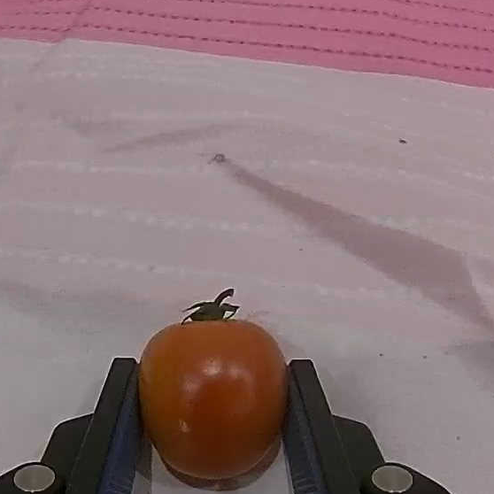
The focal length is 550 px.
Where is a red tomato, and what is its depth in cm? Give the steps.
Position in the image: (214, 371)
Opposite edges: (167, 326), (261, 460)
Span in pixels = sqrt((261 - 167)^2 + (460 - 326)^2) = 164 px
Actual span: about 3.3 cm
Depth = focal length * actual span / span in pixels = 550 * 3.3 / 164 = 11.1 cm
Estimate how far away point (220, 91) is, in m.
0.19
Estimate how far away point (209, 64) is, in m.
0.21
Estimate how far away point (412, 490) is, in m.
0.07
